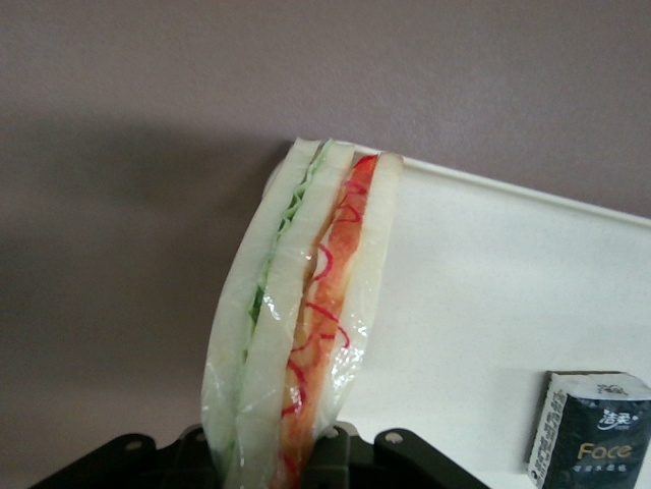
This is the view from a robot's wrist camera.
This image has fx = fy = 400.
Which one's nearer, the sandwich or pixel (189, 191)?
Between the sandwich and pixel (189, 191), the one closer to the camera is the sandwich.
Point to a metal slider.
I don't see any metal slider in this image.
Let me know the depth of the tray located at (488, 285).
The z-distance from the camera to the tray located at (488, 285) is 8.6in.
